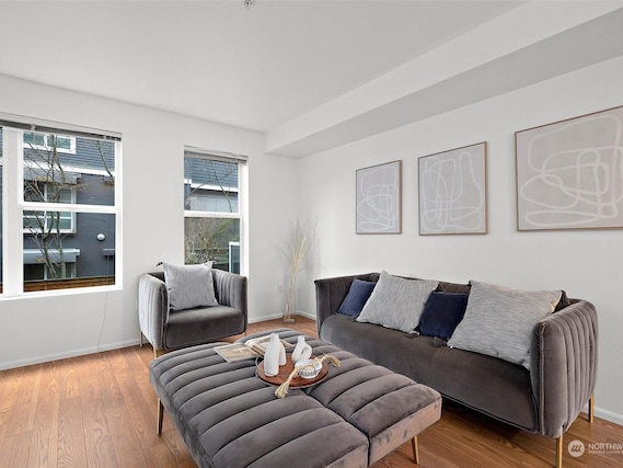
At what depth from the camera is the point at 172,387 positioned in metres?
1.62

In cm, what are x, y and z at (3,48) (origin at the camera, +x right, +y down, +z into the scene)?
(-231, -139, 236)

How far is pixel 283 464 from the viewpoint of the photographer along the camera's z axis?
1108 mm

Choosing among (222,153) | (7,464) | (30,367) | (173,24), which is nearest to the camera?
(7,464)

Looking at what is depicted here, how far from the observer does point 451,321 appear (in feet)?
7.89

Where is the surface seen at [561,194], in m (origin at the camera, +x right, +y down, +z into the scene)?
(1.75, -0.28, 2.37)

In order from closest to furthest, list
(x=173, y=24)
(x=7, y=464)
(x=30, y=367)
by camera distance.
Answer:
(x=7, y=464)
(x=173, y=24)
(x=30, y=367)

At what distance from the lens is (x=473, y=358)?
2.03 meters

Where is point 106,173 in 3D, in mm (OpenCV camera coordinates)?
(-2207, -648, 3432)

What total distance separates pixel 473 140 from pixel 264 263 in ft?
9.44

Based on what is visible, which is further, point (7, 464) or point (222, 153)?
point (222, 153)

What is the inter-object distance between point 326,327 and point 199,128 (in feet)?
9.03

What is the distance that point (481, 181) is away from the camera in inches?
110

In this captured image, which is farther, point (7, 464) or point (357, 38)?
point (357, 38)

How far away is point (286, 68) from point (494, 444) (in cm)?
298

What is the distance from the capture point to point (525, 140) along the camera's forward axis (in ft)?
8.34

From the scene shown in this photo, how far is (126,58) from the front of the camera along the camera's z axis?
8.29 ft

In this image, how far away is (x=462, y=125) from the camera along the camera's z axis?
9.70 feet

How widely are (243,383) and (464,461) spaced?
4.03ft

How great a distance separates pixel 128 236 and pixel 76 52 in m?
1.74

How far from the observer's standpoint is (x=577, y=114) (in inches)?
91.1

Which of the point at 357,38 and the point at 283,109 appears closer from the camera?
the point at 357,38

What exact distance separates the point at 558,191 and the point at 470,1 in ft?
4.59
